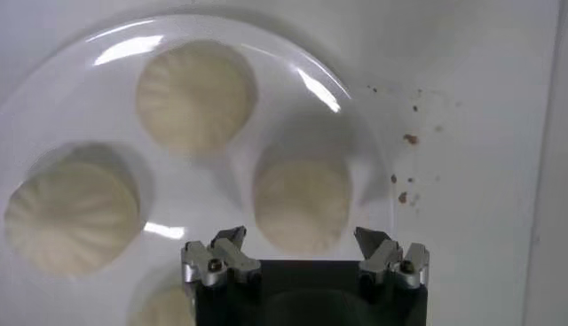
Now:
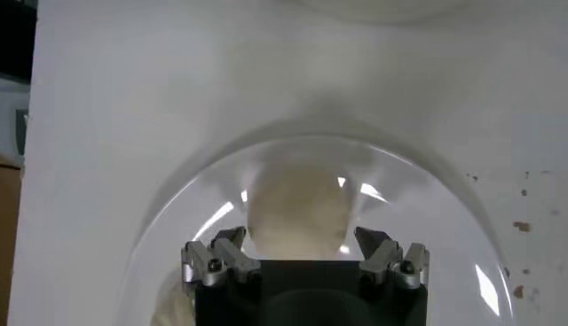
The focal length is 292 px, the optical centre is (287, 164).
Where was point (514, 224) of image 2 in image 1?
[404, 137]
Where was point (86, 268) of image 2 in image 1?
out of view
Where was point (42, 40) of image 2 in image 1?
out of view
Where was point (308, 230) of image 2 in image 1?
[207, 127]
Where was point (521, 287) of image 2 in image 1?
[405, 193]
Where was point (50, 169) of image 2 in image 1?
out of view
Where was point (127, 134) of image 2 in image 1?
out of view
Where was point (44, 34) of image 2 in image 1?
out of view
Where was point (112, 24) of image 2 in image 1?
out of view
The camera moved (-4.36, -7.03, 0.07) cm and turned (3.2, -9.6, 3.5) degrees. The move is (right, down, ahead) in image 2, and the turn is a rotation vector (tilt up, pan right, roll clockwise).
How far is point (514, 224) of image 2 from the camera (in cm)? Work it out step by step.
Match in image 1: (404, 137)
Lens distortion: small
Corrected for the turn = (404, 137) rotated by (-3.2, 9.6, -3.5) degrees = (463, 143)
Parallax in y = 143 − 224 = -81 px
Pixels from centre = 143 − 164 = -21 px
Depth = (focal length × move down − pixels from centre × move ahead) ÷ parallax = (292 × (-7.03) − (-21) × 0.07) ÷ (-81) = (-2052.76 − (-1.47)) ÷ (-81) = -2051.29 ÷ (-81) = 25.3 cm
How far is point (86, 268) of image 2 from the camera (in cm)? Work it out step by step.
Match in image 1: out of view, so can't triangulate
Depth ≈ 25.3 cm
